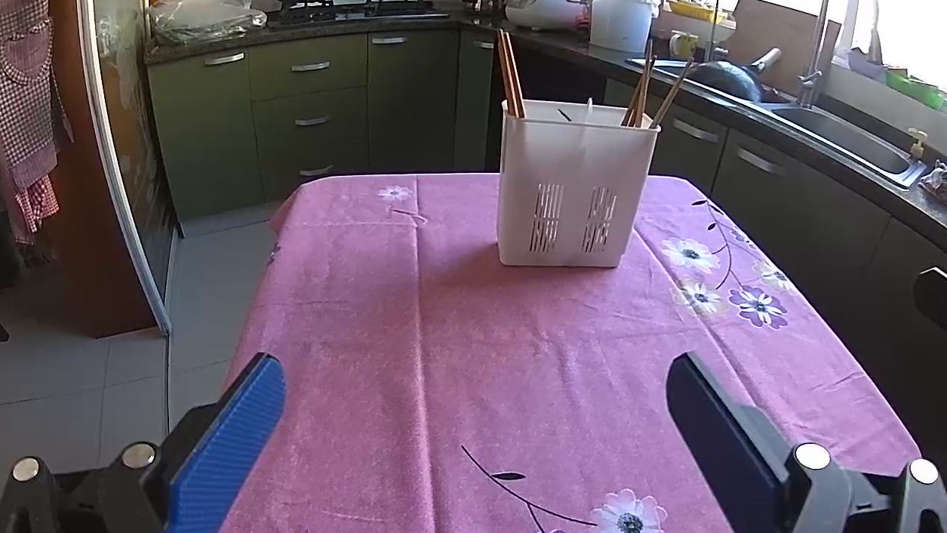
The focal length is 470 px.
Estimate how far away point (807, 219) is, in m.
0.73
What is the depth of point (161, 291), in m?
1.29
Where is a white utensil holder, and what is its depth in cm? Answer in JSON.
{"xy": [574, 179], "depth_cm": 42.2}
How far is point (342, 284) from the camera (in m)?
0.43
